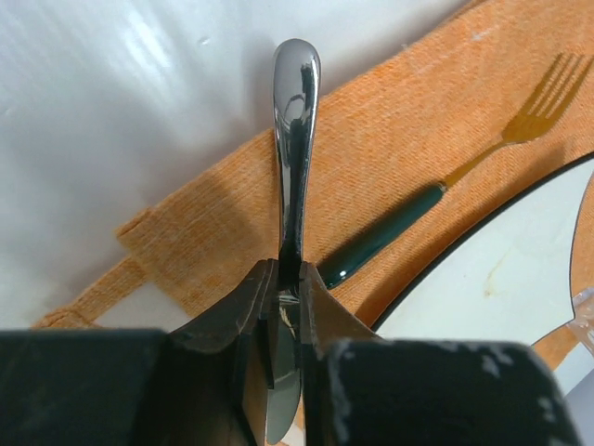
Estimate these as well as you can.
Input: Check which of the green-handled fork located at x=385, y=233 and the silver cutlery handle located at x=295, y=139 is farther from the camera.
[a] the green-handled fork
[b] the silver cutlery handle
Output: [a]
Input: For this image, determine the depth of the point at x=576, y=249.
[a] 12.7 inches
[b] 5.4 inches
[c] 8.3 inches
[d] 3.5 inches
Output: [a]
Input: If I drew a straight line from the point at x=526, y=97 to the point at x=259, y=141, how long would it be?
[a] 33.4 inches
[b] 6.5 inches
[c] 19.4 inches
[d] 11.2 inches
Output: [b]
